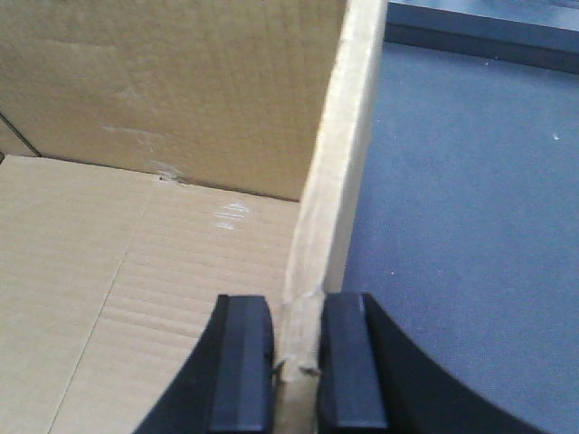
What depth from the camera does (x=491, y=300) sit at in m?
0.513

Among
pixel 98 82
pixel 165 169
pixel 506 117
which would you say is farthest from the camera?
pixel 506 117

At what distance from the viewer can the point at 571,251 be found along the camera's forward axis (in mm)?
553

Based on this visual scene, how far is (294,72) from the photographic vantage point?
220mm

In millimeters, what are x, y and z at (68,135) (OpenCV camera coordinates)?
(-163, -50, 332)

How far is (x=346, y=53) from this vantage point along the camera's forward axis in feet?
0.382

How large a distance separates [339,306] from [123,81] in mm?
222

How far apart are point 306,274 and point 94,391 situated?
243 mm

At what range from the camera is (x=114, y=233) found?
0.336m

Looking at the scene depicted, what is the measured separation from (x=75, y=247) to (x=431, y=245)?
40.7 centimetres

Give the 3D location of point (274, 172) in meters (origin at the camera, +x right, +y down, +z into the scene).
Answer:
(-0.010, -0.021, 0.307)

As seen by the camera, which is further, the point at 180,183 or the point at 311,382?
the point at 180,183

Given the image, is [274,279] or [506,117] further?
[506,117]

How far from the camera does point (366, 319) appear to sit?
95 mm

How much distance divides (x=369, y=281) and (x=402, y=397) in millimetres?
471

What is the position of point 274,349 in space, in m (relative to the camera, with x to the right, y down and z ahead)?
(-0.003, 0.031, 0.094)

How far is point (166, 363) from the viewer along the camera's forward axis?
0.930 ft

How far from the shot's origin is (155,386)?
0.277 meters

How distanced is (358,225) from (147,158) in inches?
12.51

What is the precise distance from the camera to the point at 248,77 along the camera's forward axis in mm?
235

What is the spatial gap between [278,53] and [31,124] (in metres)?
0.220

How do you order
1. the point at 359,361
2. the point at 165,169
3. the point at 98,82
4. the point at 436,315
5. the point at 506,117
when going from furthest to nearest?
the point at 506,117 → the point at 436,315 → the point at 165,169 → the point at 98,82 → the point at 359,361

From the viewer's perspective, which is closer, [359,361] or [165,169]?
[359,361]
